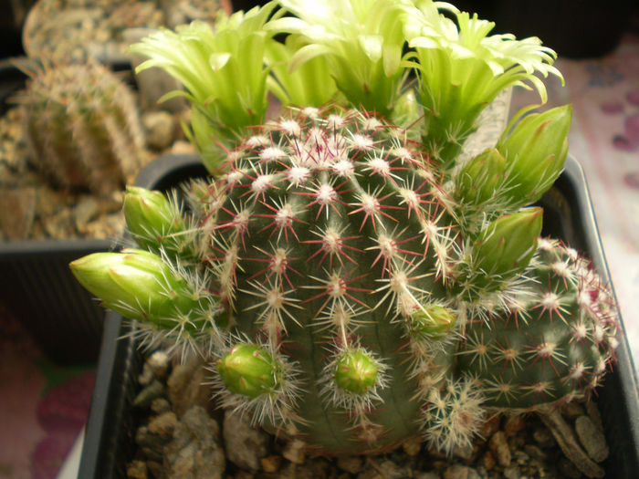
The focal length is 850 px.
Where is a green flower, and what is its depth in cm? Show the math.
Position in the image: (142, 289)
Edges: (73, 262), (206, 318)
Span in the image = √((206 − 73)² + (318 − 262)²) = 144 px
Actual span ≈ 2.1 cm
Distance = focal length × actual span ÷ span in the image = 850 × 2.1 ÷ 144 = 12.4 cm
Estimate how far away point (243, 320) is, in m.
0.129
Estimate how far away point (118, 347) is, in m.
0.153
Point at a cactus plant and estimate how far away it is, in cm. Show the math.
Position in the image: (81, 126)
Edges: (33, 62), (121, 187)
Span in the image = √((121 − 33)² + (187 − 62)²) = 153 px
Actual span ≈ 3.9 cm
Distance = focal length × actual span ÷ span in the image = 850 × 3.9 ÷ 153 = 21.7 cm
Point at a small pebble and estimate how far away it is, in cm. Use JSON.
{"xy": [591, 439], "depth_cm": 14.2}
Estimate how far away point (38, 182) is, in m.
0.228
